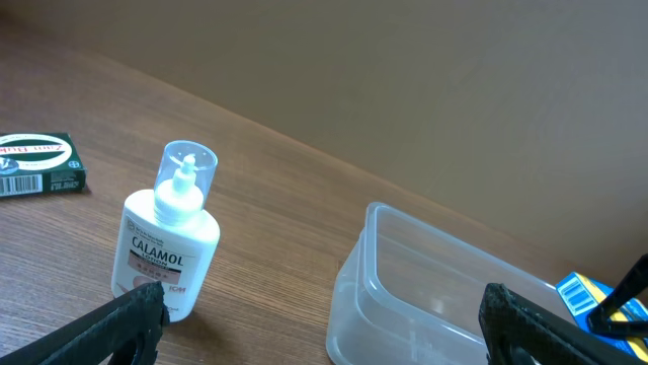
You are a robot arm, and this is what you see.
For the container seen at x=415, y=275 to end up at the small green box seen at x=42, y=166, does it shift right or left? Left.
Would a person carrying the small green box seen at x=42, y=166 over to the small white Calamol bottle seen at x=169, y=231 have to move it toward the right or the left side of the photo? Right.
Would a robot that picked up the container seen at x=415, y=275 and carried it to the small white Calamol bottle seen at x=169, y=231 need to move it farther from the camera or closer to the camera? Closer.
To get the small white Calamol bottle seen at x=169, y=231 onto the small green box seen at x=42, y=166, is the required image direction down or up? Up.
Image question: is the small green box seen at x=42, y=166 up or down from the container seen at x=415, y=275? Up.
Will the fingertips go beyond the small green box seen at x=42, y=166 if the gripper is pushed forward 9 centimetres? Nope.
